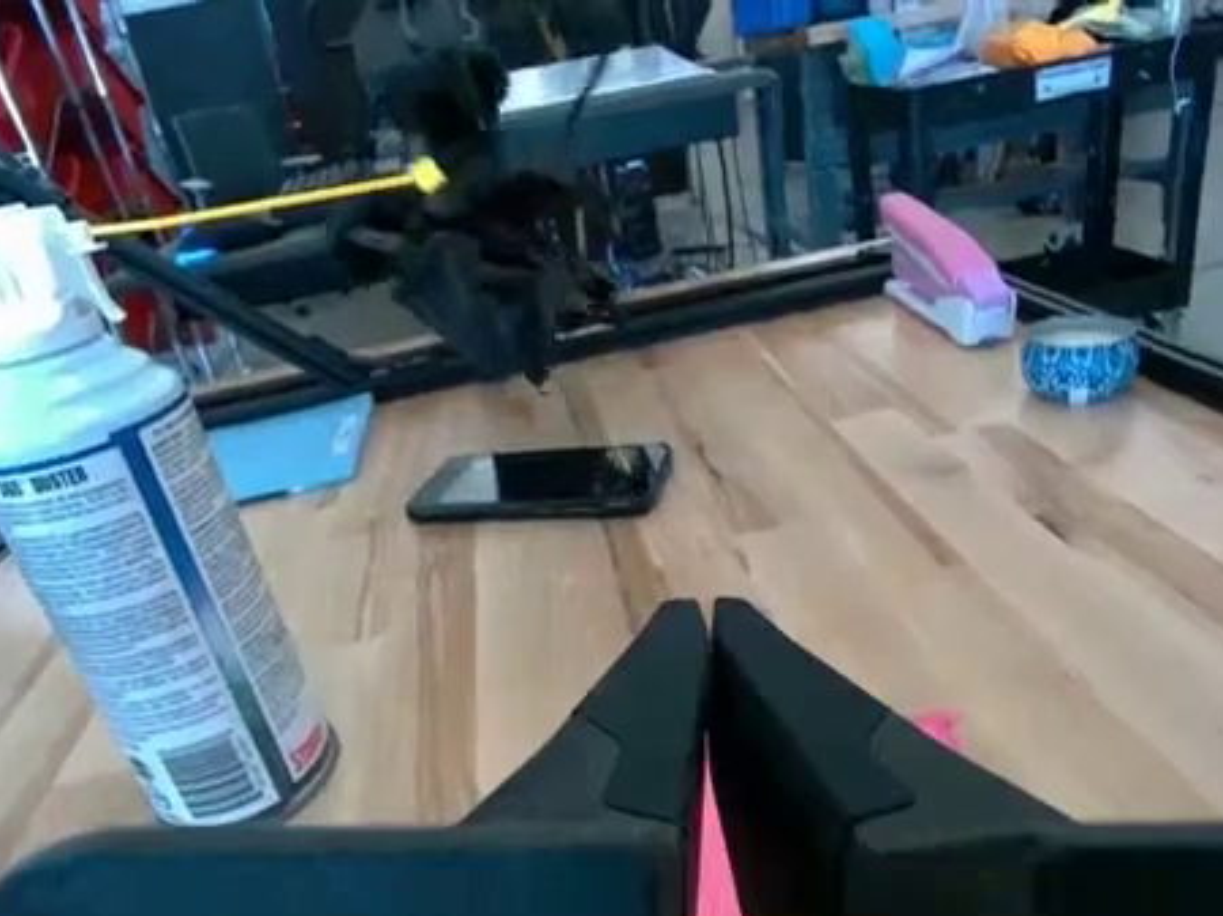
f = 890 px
- Say the depth of the pink stapler.
- 636 mm
- Range to the phone?
- 511 mm
- Is the width of the pink stapler above 160 mm?
- Nope
